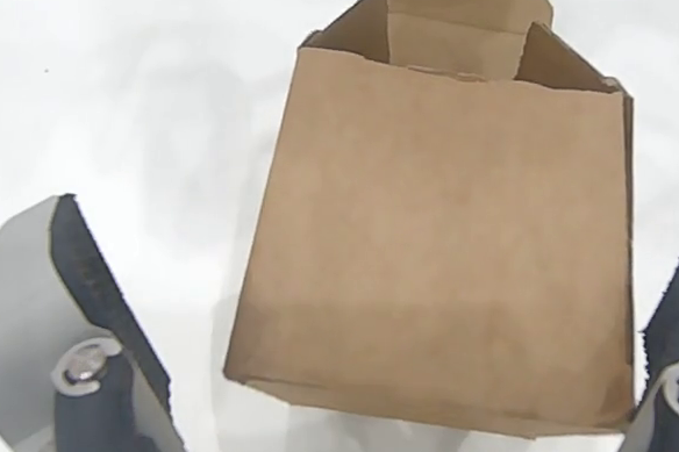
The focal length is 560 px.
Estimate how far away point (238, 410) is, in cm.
18.0
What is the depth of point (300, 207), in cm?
11.9
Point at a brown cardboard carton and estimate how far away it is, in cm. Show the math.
Position in the image: (443, 198)
Opposite edges: (268, 173), (632, 229)
Size in the image = sqrt((632 - 268)^2 + (229 - 173)^2) = 368 px
True size: about 8.0 cm
Depth = focal length * true size / size in the image = 560 * 8.0 / 368 = 12.2 cm
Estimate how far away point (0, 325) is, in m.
0.078
